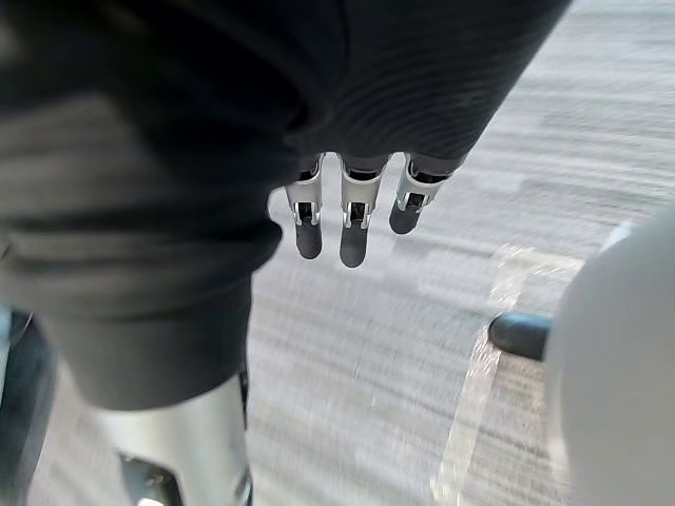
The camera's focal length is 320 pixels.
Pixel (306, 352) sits 62cm from the camera.
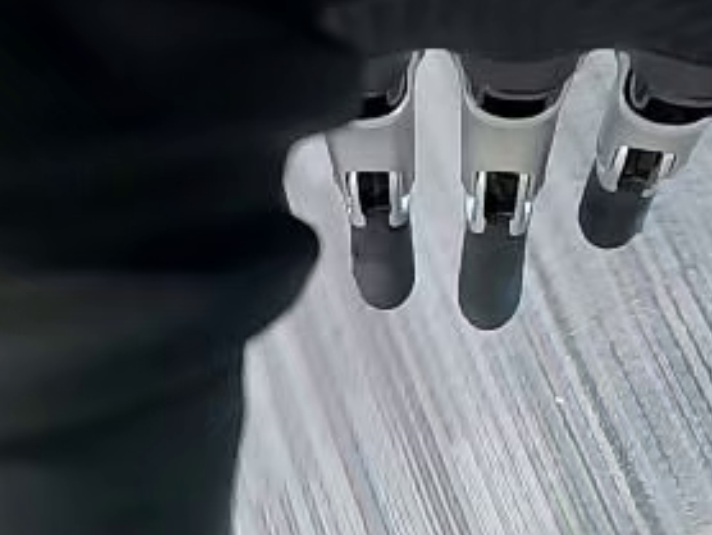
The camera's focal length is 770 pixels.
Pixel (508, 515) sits 58cm from the camera.
